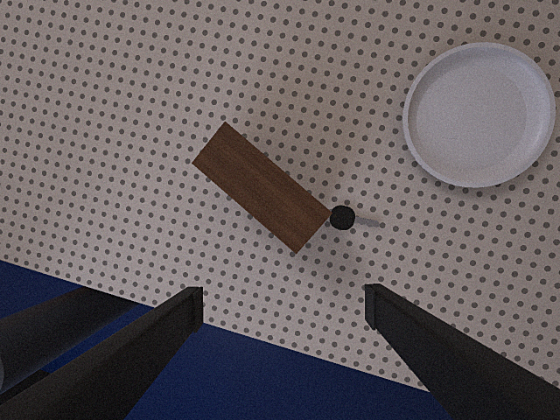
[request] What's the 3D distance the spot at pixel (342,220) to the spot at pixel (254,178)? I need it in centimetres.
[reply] about 11.6 centimetres
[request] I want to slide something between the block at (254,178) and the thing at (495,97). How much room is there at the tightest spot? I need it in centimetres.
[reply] about 10.4 centimetres
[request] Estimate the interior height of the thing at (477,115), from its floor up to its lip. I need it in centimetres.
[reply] about 1.0 centimetres
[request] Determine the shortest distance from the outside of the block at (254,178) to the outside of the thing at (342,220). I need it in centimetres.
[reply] about 0.7 centimetres
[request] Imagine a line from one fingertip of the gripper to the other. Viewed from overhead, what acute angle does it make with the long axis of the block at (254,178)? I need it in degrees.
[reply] about 42°
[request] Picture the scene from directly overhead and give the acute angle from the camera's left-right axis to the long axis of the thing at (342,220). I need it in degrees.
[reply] about 12°
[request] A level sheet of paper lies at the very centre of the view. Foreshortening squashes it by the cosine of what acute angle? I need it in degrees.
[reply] about 6°
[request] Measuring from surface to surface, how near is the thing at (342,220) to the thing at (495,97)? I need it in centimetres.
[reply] about 7.0 centimetres
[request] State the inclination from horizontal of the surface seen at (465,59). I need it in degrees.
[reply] about 25°
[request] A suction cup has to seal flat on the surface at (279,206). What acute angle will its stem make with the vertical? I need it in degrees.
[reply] about 0°
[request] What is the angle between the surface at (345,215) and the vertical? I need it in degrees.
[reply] about 90°
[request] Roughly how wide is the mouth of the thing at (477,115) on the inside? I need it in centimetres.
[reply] about 13.3 centimetres
